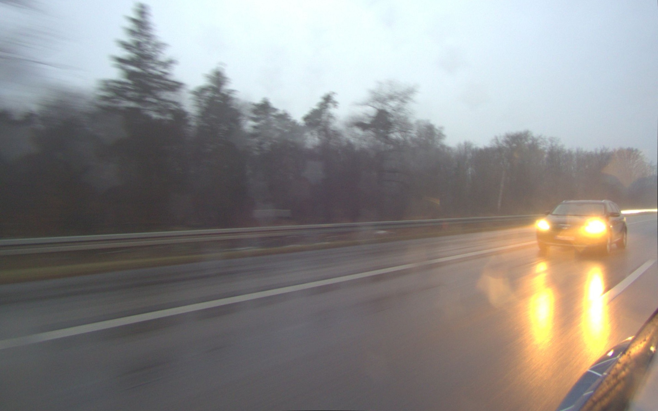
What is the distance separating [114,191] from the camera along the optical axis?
17.4 m

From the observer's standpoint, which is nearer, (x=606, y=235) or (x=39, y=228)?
(x=39, y=228)

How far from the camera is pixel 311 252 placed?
10821 millimetres

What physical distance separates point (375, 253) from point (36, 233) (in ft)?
27.2

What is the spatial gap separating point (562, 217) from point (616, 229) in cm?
165

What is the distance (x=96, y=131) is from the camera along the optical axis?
2339 centimetres

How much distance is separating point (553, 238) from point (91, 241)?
12919 millimetres

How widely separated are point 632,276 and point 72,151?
27.8 m

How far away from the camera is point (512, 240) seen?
13597 millimetres

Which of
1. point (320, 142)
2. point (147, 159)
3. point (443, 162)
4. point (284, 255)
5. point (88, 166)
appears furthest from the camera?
point (443, 162)

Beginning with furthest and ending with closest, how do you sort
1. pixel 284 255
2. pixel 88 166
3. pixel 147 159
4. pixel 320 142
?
pixel 320 142 → pixel 88 166 → pixel 147 159 → pixel 284 255

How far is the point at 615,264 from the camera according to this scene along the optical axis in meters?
8.39

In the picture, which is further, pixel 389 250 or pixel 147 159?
pixel 147 159

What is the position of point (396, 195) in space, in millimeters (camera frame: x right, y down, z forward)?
(8528, -678, 40485)

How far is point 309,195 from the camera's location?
40213 mm

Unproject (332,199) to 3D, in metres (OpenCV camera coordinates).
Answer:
(0.92, -0.28, 41.10)

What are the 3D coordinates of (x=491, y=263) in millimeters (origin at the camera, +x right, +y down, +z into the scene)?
(4209, 1491, 8574)

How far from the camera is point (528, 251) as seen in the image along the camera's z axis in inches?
425

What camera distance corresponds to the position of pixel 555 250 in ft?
35.2

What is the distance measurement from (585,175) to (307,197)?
104 ft

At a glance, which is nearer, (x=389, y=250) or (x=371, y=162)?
(x=389, y=250)

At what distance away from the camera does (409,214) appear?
38092 mm

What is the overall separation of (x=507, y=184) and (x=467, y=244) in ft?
247
